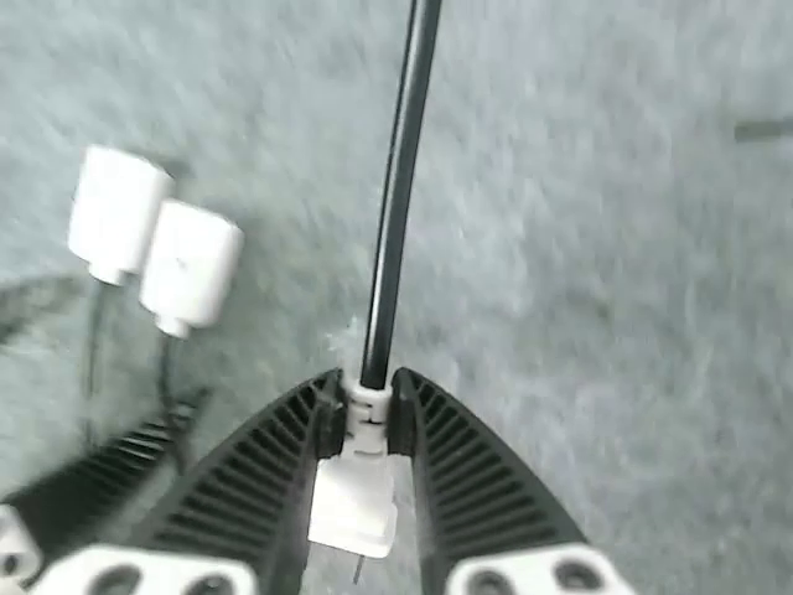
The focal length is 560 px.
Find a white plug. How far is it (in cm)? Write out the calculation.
Pixel: (196, 244)
Endpoints: (167, 334), (207, 211)
Span in the image = √((207 − 167)² + (334 − 211)²) = 129 px
Physical span ≈ 6.1 cm
Distance = focal length × physical span ÷ span in the image = 560 × 6.1 ÷ 129 = 26.5 cm
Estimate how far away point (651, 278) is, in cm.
26.2
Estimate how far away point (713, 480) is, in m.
0.260
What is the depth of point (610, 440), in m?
0.263
